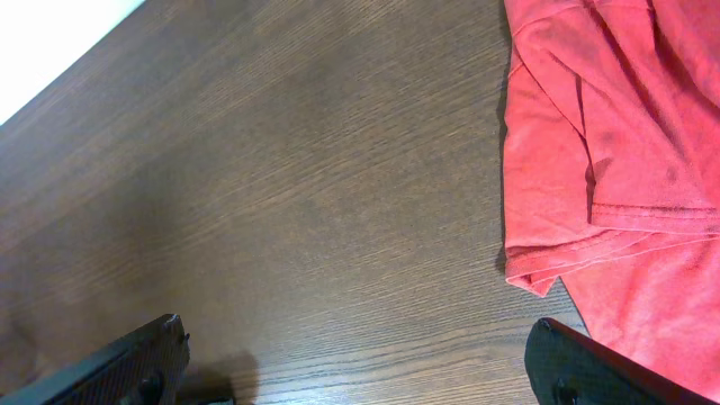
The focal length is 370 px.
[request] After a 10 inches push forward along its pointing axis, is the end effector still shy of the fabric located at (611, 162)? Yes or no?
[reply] no
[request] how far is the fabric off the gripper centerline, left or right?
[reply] For the fabric: 6.3 inches to the right.
